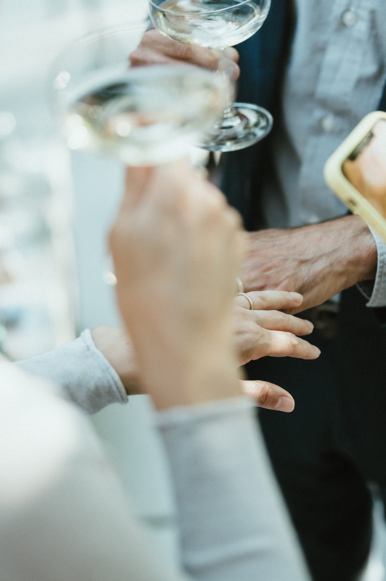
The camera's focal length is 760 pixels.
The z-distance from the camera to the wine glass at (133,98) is 43.0 cm.
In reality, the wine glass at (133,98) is 9.3 cm wide.
